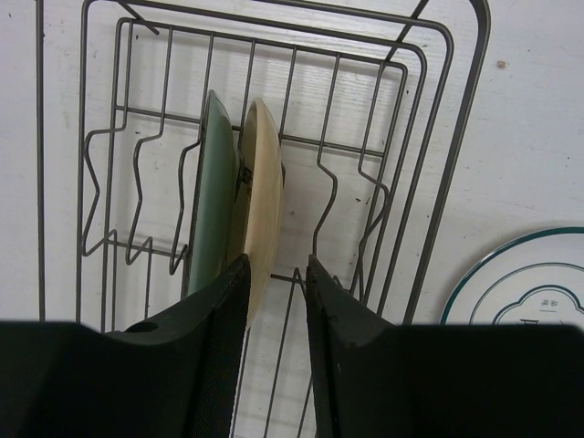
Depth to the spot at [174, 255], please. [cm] I'd estimate 32.0 cm.
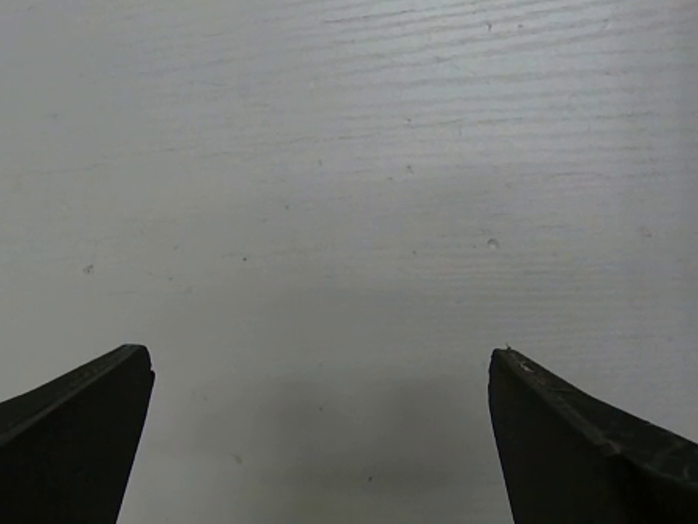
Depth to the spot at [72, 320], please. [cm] I'd estimate 26.7 cm.
